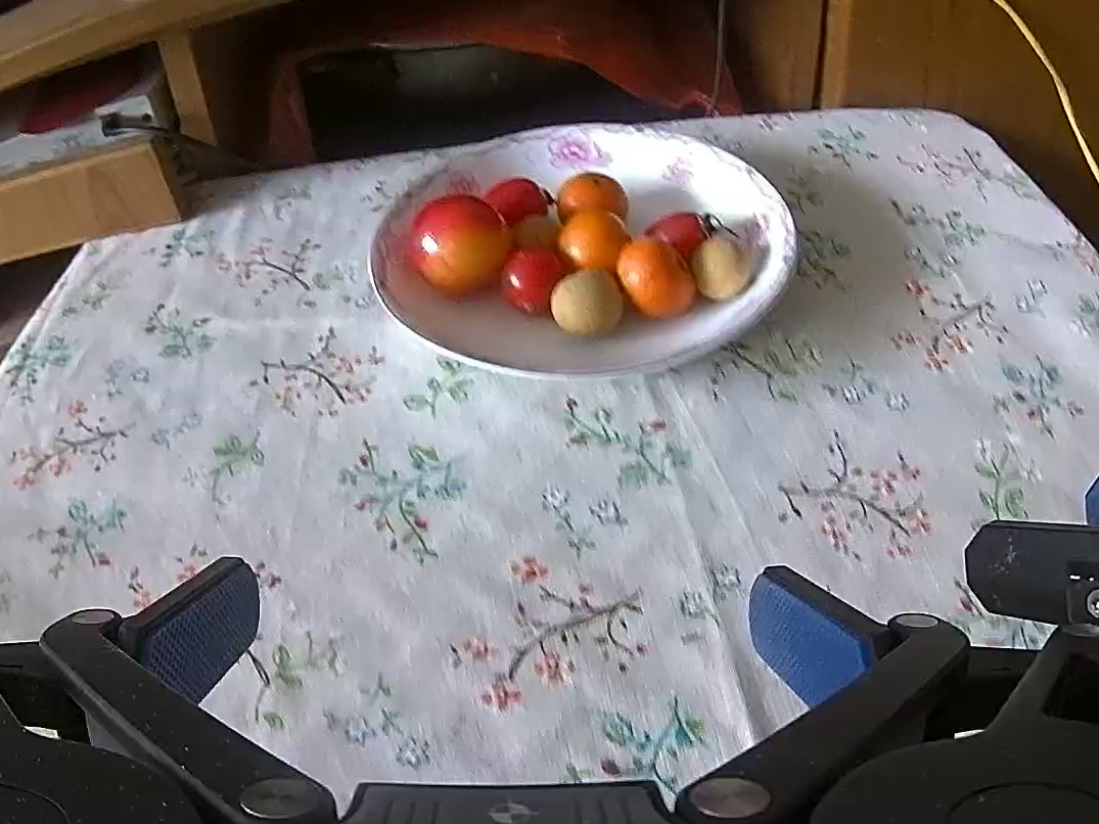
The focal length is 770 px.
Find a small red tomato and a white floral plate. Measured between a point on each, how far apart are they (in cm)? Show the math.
Small red tomato: at (531, 275), depth ≈ 30.5 cm
White floral plate: at (667, 174), depth ≈ 36.4 cm
Gap across the image ≈ 9.3 cm
Depth gap = 36.4 − 30.5 = 5.9 cm
Distance = √(gap across the image² + depth gap²) = √(9.3² + 5.9²) = 11.0 cm
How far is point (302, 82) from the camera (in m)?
0.471
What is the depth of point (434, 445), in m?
0.286
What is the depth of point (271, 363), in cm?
32.5
